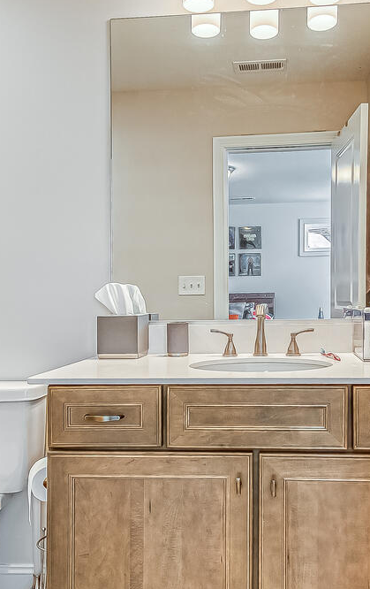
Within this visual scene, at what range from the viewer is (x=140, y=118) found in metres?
2.11

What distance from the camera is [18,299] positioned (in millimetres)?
2171

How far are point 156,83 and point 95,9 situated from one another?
333 millimetres

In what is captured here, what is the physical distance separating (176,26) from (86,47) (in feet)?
1.05

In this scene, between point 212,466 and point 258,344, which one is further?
point 258,344

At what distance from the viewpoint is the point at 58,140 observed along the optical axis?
84.5 inches

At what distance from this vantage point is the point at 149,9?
2.11m

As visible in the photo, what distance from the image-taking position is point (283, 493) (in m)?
1.45

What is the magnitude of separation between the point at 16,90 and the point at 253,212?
0.94 m

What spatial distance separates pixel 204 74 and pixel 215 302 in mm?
775

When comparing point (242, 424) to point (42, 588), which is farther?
point (42, 588)

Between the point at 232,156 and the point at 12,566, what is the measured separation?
1625mm

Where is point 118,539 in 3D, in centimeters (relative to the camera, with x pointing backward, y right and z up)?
(-148, -17, -61)

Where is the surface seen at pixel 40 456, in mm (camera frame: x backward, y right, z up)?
(-2016, -485, -544)

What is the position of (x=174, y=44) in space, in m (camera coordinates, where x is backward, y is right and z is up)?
(-2.09, -0.03, 0.84)

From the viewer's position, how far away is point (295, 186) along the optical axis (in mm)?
2003

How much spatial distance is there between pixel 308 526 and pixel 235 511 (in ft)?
0.60

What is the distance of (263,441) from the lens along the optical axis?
1.46m

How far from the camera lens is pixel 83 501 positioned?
150cm

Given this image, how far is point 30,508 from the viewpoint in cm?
186

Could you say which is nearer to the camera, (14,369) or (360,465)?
(360,465)
